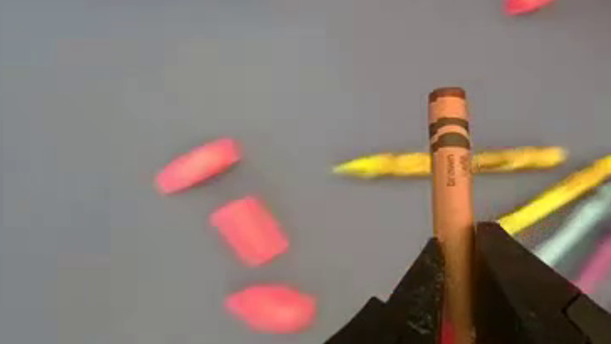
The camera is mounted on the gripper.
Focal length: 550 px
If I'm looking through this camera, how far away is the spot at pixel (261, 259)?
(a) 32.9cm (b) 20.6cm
(b) 20.6cm

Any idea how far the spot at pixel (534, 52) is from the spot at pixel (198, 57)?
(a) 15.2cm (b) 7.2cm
(a) 15.2cm

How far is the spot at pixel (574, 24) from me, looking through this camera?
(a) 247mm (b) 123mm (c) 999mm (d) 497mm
(a) 247mm

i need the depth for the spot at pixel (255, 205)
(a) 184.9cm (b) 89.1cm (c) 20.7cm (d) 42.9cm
(c) 20.7cm

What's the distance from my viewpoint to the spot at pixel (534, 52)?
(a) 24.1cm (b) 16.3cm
(a) 24.1cm

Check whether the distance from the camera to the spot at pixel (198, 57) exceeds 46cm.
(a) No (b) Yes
(a) No

